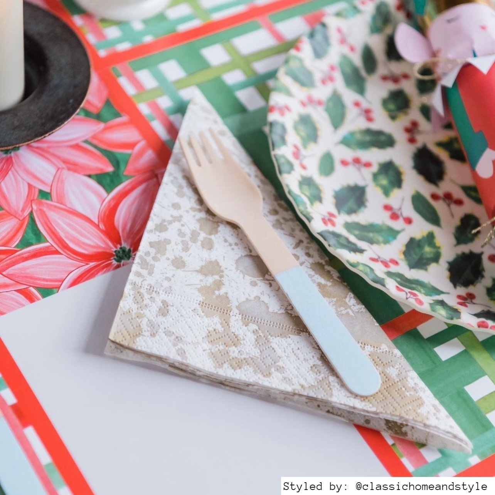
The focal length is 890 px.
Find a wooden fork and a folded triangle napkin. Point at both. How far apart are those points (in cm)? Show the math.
Wooden fork: at (277, 258), depth ≈ 43.6 cm
Folded triangle napkin: at (252, 314), depth ≈ 42.7 cm
Offset in the image plane ≈ 3.0 cm
Depth offset = 43.6 - 42.7 = 0.9 cm
Total distance = √(offset in the image plane² + depth offset²) = √(3.0² + 0.9²) = 3.1 cm
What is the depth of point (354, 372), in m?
0.408
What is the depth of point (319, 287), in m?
0.438
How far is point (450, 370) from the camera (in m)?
0.433
